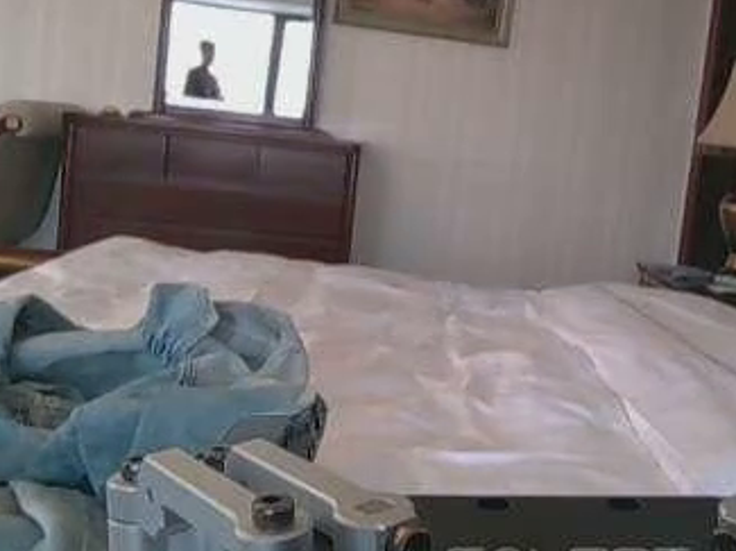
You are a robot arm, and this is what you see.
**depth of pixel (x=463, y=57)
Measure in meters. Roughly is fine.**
around 4.04 m

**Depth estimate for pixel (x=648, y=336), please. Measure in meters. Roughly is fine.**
around 1.49 m

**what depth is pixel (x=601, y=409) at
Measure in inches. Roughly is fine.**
around 49 in

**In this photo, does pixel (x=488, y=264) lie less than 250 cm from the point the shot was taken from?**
no

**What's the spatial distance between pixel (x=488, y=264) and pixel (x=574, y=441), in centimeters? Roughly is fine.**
around 310 cm

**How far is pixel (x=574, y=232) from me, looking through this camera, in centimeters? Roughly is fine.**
around 417 cm

